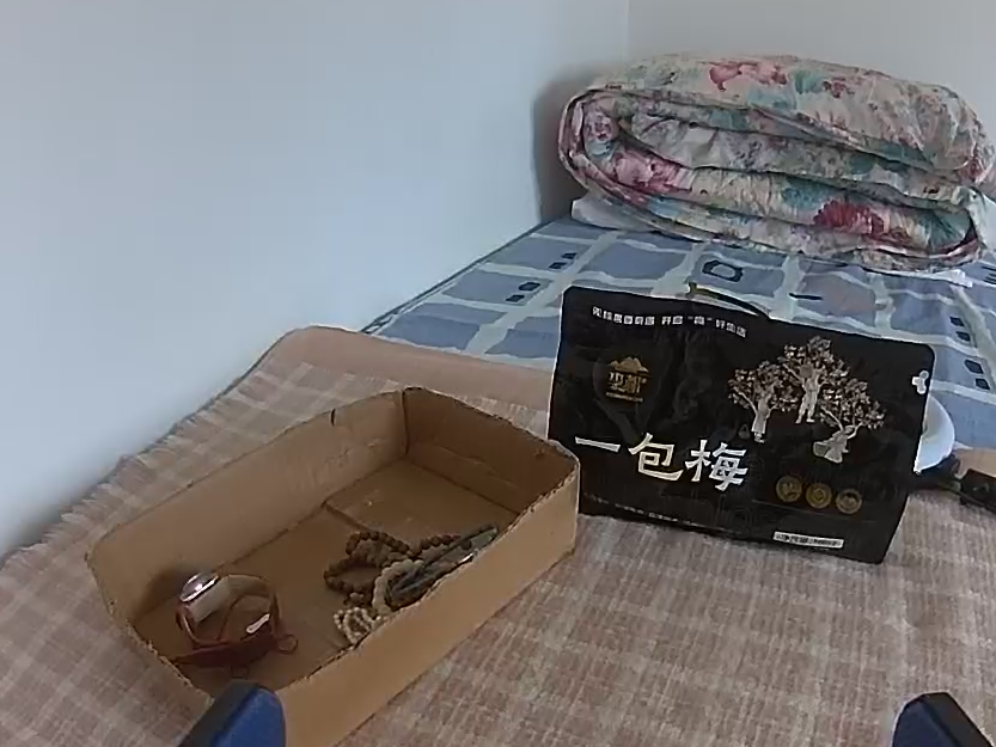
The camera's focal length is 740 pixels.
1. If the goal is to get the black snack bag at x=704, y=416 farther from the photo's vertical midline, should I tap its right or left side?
left
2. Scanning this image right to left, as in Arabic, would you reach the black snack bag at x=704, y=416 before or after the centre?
before
